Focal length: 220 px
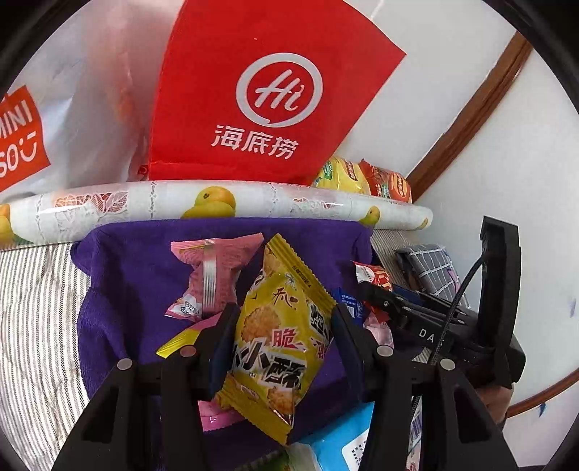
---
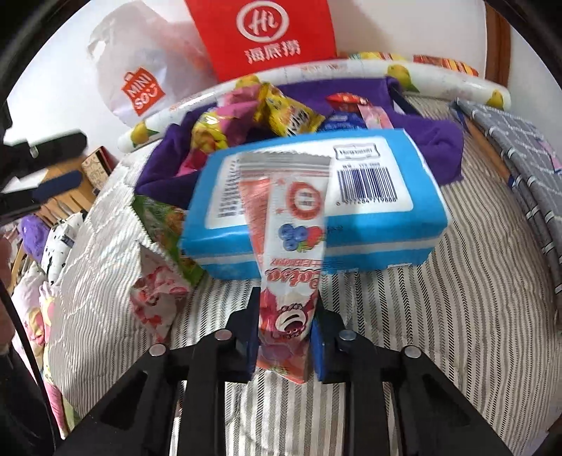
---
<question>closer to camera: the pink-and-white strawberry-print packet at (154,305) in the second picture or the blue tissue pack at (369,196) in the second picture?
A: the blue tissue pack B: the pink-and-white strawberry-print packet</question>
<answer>A</answer>
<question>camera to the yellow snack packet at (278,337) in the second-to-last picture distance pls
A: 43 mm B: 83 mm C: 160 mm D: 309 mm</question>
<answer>B</answer>
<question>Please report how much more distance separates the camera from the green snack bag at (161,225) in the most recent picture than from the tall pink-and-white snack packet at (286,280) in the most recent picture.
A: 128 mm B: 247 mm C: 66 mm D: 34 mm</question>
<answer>C</answer>
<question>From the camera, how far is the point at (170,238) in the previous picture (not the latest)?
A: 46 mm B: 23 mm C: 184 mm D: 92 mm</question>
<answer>C</answer>
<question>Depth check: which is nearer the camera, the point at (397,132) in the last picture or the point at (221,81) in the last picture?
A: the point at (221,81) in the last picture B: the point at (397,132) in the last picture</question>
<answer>B</answer>
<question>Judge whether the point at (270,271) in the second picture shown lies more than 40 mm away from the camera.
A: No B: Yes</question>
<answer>B</answer>
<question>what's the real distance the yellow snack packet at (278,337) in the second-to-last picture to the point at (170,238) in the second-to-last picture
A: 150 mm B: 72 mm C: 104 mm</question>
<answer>A</answer>
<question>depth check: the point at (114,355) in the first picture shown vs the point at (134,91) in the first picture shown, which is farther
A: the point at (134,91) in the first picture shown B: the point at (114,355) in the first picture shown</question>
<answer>A</answer>
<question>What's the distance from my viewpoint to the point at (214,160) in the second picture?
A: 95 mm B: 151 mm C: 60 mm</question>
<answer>B</answer>
